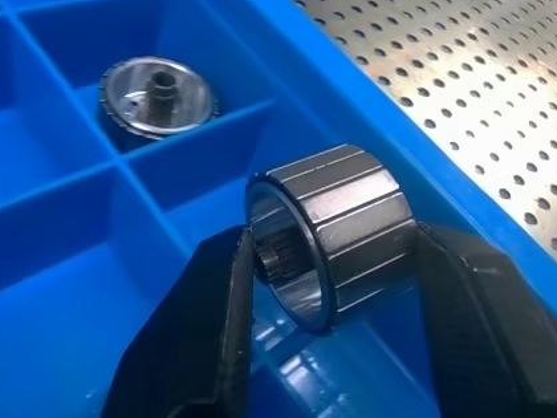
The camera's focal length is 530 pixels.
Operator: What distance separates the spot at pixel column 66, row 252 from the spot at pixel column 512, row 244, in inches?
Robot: 4 inches
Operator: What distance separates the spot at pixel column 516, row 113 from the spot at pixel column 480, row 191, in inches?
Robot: 7 inches
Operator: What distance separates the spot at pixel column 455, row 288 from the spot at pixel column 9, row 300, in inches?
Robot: 4 inches
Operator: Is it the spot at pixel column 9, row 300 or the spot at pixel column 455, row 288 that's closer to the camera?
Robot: the spot at pixel column 455, row 288
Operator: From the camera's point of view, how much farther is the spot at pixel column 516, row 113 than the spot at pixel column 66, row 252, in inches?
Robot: 5 inches
